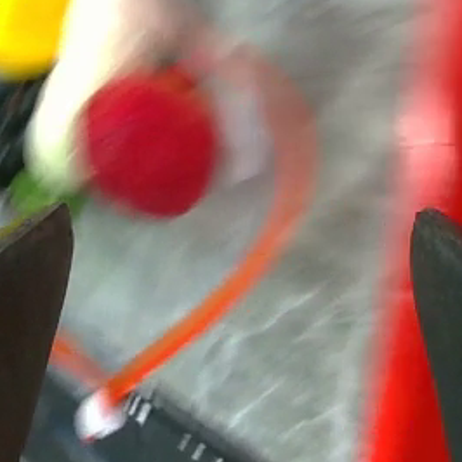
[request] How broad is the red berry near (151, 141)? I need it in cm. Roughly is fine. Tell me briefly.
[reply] 6 centimeters
